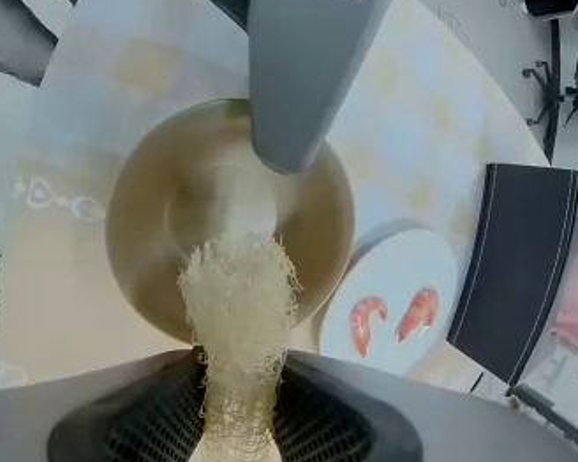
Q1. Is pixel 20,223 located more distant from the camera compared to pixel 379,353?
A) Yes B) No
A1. B)

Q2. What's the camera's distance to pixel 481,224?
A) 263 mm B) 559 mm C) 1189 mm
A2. A)

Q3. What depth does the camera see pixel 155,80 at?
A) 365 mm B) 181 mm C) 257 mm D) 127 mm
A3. D)

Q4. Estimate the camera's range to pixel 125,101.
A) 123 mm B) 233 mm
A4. A)

